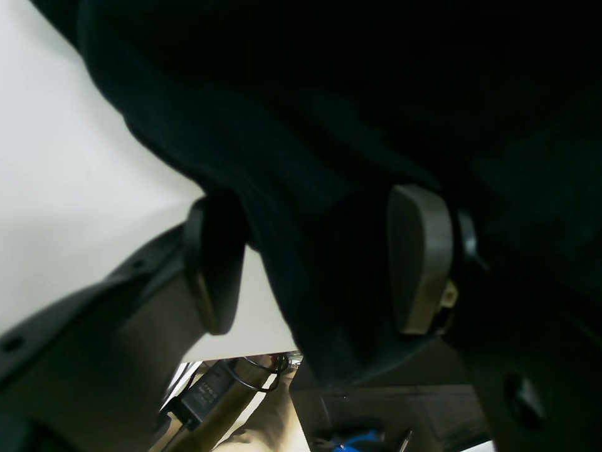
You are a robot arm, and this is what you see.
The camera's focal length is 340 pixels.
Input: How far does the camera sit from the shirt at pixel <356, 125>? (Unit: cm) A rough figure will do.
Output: 11 cm
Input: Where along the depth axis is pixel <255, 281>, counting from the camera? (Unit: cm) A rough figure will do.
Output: 18 cm
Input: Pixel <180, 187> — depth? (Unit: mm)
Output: 175 mm
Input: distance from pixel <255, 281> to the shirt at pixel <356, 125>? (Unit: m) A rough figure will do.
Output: 0.10 m
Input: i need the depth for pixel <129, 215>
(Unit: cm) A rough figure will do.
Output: 20 cm
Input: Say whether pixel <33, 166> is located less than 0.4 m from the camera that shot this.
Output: yes
